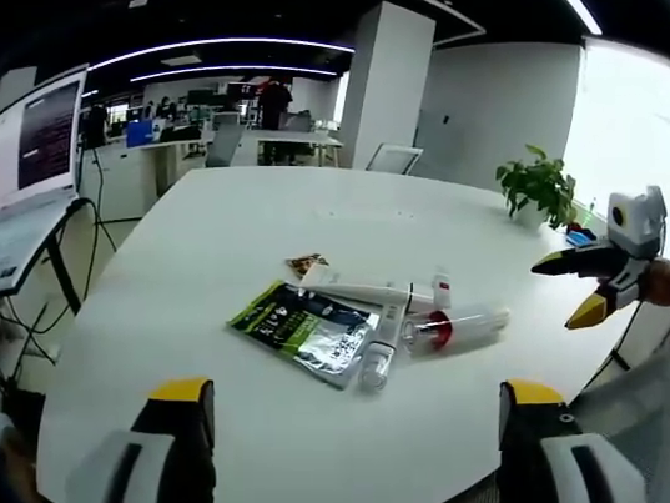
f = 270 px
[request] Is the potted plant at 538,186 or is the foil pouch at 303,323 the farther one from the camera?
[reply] the potted plant
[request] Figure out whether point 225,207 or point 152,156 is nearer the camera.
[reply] point 225,207
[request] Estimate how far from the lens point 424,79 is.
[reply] 252.5 centimetres
